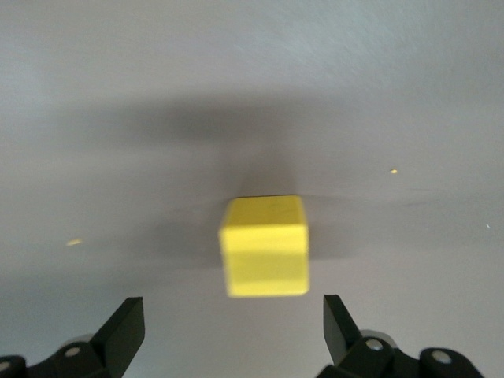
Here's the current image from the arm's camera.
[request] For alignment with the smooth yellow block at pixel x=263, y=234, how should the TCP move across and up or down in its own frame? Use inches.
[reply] right 0.7; up 1.2
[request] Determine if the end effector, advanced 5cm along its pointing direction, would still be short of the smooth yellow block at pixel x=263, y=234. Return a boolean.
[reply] False
